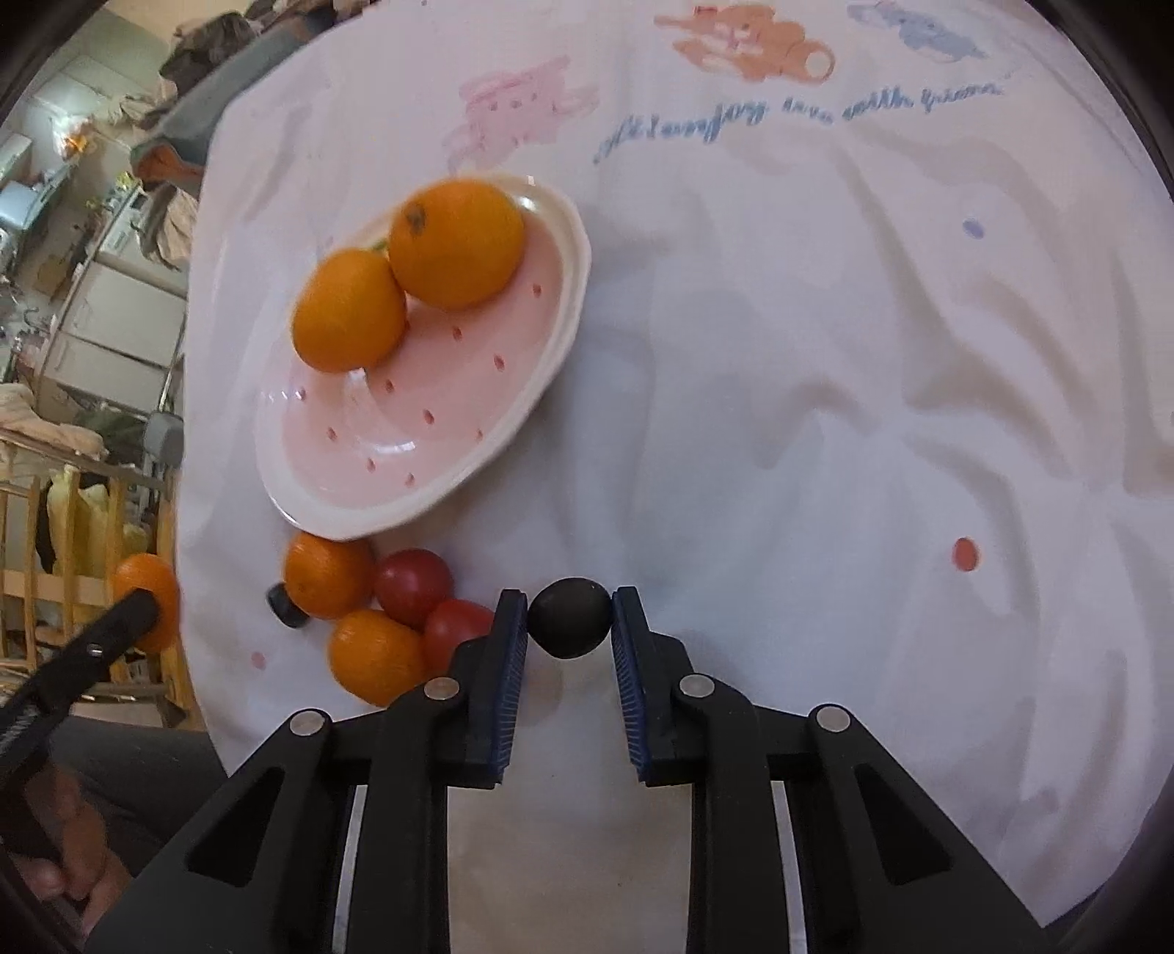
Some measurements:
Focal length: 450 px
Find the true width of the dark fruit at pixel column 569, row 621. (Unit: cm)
approximately 2.4 cm
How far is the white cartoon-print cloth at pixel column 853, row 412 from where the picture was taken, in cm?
approximately 12.1 cm
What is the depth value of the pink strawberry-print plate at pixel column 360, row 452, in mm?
approximately 203 mm
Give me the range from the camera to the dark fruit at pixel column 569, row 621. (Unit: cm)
approximately 11.6 cm
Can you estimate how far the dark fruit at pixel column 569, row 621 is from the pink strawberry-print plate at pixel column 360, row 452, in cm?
approximately 14.3 cm
